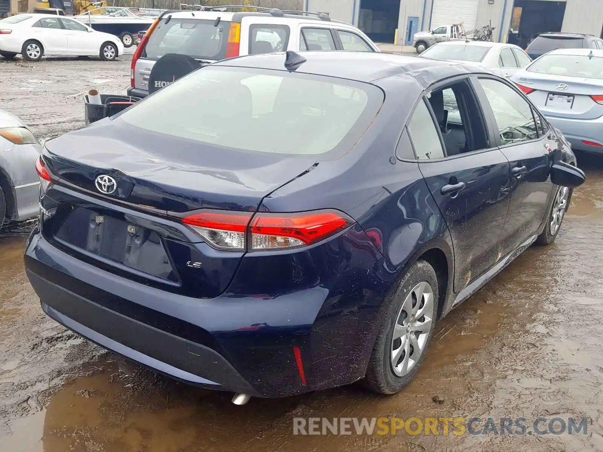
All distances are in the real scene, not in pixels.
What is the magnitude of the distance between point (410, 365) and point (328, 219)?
1.12 metres

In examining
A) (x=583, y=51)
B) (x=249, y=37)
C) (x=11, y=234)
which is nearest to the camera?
(x=11, y=234)

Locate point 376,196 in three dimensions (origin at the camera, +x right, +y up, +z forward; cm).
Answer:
(32, 13, 247)

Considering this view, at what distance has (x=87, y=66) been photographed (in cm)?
1803

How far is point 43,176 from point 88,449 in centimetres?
123

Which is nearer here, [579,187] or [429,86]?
[429,86]

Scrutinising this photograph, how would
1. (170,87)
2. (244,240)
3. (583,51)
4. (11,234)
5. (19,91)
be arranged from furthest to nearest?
(19,91) → (583,51) → (11,234) → (170,87) → (244,240)

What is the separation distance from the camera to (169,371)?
92.8 inches

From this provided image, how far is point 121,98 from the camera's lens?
5.66 m

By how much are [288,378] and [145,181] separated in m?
0.97

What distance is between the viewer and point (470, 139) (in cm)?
340

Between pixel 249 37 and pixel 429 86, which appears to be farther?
pixel 249 37

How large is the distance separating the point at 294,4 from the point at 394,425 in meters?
51.3

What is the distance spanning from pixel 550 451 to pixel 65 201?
8.01 ft

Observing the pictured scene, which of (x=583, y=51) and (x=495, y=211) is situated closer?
(x=495, y=211)

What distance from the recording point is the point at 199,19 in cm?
675

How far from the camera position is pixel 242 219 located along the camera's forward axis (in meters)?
2.14

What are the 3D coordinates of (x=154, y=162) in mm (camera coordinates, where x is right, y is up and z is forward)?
(-617, 269, 2408)

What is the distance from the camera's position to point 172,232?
221cm

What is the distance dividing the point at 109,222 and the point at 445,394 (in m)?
1.87

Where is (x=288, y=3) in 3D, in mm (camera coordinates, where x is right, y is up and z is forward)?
(-1113, 19586, 50500)

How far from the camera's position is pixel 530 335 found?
361cm

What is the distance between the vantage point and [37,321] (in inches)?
137
